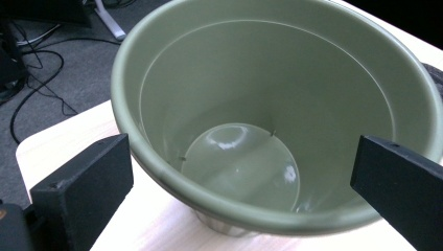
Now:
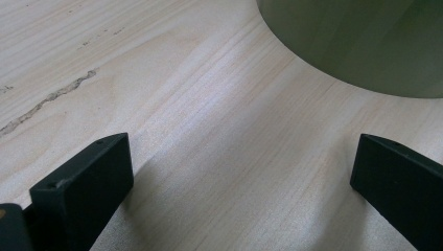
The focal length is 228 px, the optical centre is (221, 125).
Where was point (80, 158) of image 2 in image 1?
on the gripper
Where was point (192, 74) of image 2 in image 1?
out of view
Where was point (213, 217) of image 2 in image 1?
out of view
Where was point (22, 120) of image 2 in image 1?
out of view
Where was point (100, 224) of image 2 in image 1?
on the gripper
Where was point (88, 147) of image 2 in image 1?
on the gripper
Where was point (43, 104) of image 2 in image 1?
out of view
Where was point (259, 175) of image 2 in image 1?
out of view
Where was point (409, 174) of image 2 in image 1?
on the gripper
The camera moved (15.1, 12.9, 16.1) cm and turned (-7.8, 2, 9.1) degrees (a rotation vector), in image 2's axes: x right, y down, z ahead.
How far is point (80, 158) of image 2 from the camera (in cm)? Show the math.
In image 1: it moves with the camera, so can't triangulate
Depth by eye ≈ 6.5 cm
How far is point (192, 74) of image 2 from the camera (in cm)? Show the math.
In image 1: out of view, so can't triangulate
Depth by eye ≈ 12.2 cm
